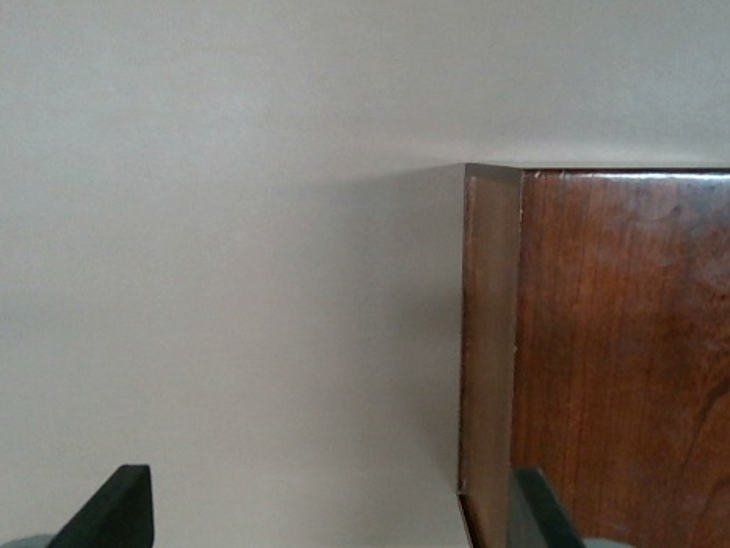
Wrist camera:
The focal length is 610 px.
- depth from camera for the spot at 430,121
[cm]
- 57.2 cm
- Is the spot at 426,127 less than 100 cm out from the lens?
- yep
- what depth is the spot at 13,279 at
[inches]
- 23.6 in
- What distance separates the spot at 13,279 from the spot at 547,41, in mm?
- 565 mm
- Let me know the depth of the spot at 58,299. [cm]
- 60.4 cm
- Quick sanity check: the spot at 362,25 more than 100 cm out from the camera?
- nope
